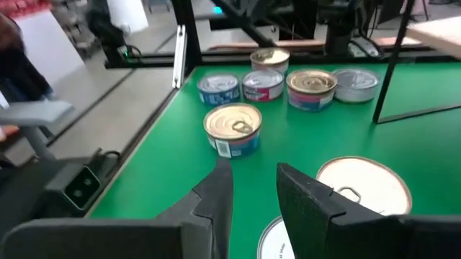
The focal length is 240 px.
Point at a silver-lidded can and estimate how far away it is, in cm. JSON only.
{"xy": [357, 80], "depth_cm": 43.1}
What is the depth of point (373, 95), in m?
0.419
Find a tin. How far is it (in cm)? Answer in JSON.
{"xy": [233, 121], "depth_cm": 36.1}
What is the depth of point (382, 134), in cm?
35.6
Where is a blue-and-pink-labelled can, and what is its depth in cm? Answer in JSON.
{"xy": [311, 83], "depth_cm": 42.3}
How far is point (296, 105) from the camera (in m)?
0.430
